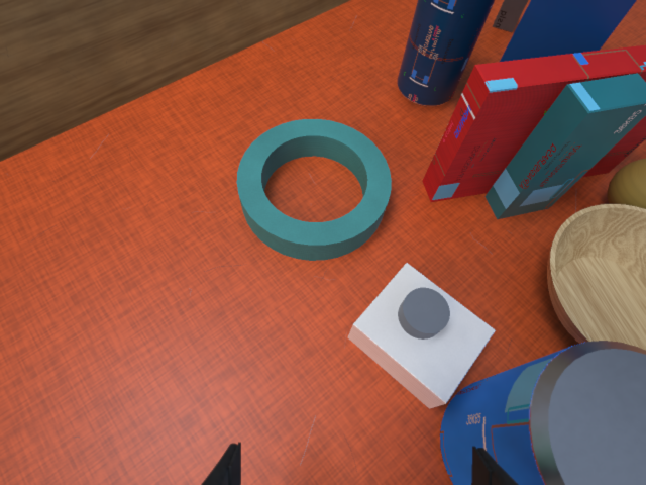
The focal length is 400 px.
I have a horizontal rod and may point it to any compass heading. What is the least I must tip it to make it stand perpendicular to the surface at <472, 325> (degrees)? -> 90 deg
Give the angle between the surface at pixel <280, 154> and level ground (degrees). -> 90 deg
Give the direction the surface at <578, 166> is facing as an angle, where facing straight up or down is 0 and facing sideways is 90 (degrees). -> 90 deg
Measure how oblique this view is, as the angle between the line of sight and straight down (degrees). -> 27 deg
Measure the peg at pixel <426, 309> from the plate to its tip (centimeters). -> 1.3 cm
